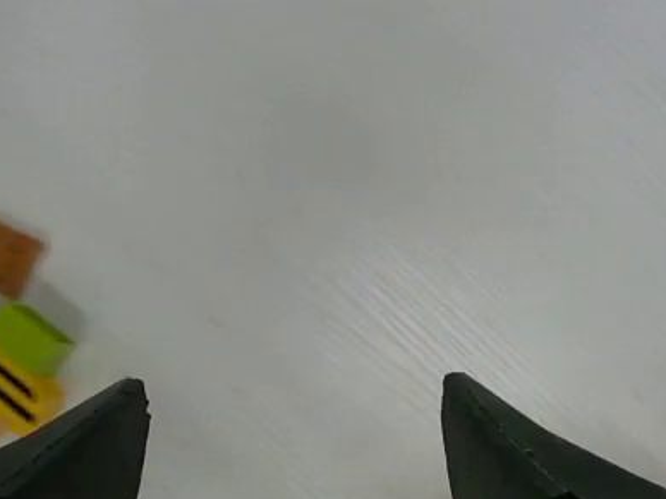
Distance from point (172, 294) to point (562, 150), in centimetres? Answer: ~21 cm.
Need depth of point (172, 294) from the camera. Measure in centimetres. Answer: ~33 cm.
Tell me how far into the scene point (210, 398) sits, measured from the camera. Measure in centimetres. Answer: ~32 cm.
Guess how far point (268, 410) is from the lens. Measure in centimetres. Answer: ~32 cm.
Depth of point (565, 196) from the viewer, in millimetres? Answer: ~355 mm.
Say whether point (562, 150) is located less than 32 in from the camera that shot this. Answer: Yes.
